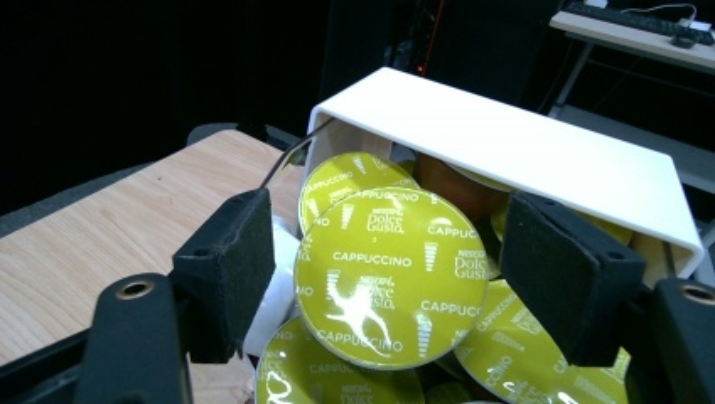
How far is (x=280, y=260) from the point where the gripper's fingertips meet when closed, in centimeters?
3.7

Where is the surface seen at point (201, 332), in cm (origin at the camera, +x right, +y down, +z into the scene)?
(-3.0, 2.5, 7.1)

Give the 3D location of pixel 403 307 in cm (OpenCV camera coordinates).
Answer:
(1.2, 2.7, 9.4)

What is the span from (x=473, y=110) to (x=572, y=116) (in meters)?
1.662

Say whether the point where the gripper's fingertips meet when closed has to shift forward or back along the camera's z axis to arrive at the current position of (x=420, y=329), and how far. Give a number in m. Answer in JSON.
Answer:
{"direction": "back", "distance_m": 0.021}

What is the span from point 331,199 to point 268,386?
0.233ft

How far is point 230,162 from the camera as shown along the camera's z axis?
1.721 feet

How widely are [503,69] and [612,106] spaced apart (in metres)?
0.536

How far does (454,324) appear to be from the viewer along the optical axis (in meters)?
0.091

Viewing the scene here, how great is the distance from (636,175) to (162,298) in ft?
0.523

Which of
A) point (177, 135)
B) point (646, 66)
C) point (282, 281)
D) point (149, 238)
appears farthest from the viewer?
point (646, 66)

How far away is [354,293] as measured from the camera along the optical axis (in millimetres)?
98

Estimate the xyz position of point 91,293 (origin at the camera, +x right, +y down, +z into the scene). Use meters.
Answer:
(-0.249, 0.086, 0.343)

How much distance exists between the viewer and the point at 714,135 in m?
1.439

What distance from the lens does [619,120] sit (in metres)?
1.589

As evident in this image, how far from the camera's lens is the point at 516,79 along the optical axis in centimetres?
145.2

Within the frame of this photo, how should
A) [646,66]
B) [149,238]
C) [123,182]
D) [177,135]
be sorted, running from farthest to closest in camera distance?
[646,66], [177,135], [123,182], [149,238]

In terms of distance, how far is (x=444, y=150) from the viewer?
5.22 inches

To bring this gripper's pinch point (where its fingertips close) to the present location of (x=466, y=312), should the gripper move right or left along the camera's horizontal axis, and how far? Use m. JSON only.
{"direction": "right", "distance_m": 0.019}

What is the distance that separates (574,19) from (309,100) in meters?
0.975

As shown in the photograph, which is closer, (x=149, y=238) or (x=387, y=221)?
(x=387, y=221)

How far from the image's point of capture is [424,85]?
18.0 centimetres

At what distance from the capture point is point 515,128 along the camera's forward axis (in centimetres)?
15.5

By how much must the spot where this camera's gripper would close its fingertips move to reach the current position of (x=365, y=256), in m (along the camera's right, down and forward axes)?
(-0.006, 0.007, -0.009)

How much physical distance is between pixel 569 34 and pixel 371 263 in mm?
1343

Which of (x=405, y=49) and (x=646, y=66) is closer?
(x=646, y=66)

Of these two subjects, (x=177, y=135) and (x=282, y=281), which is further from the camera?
(x=177, y=135)
